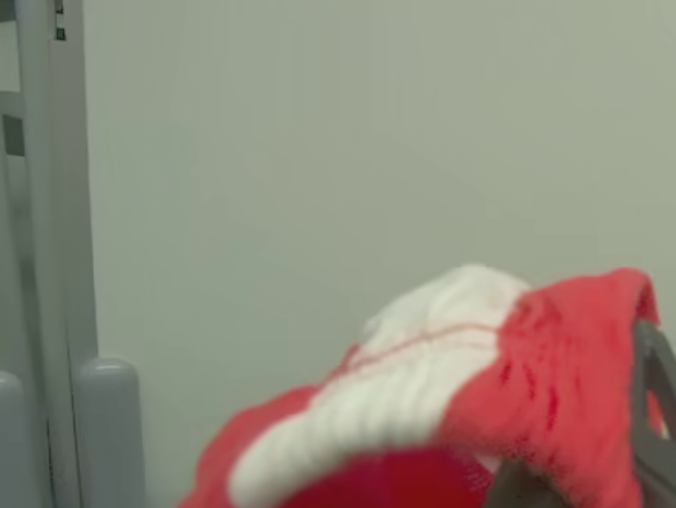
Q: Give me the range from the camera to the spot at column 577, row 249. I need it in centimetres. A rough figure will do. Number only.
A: 69
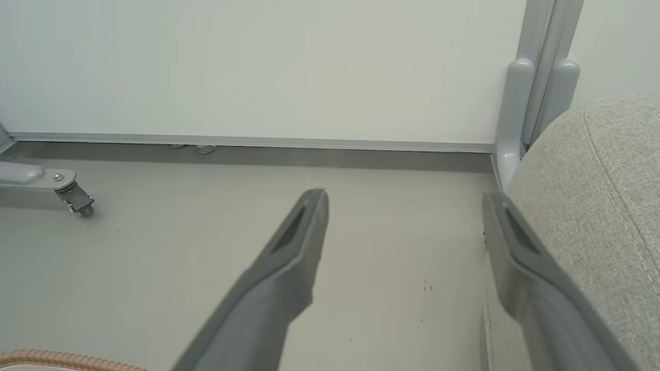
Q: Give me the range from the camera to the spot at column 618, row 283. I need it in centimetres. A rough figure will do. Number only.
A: 17
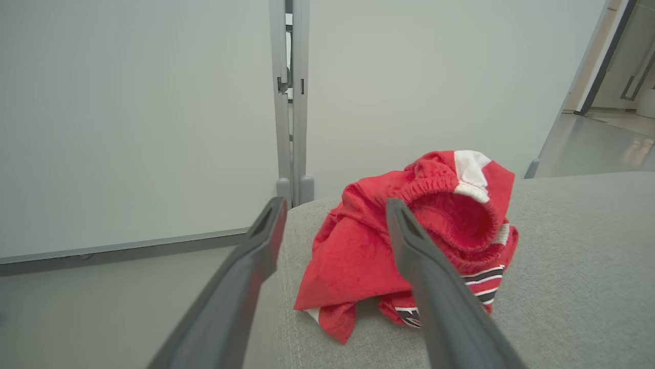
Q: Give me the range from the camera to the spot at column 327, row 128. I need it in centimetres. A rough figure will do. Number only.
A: 68
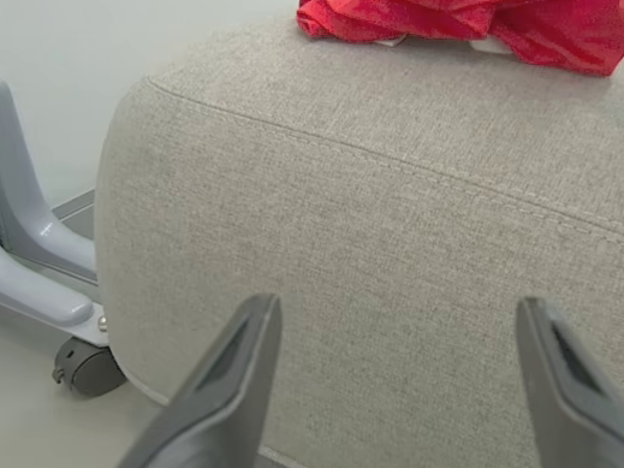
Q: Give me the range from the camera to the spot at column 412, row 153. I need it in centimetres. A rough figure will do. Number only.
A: 28
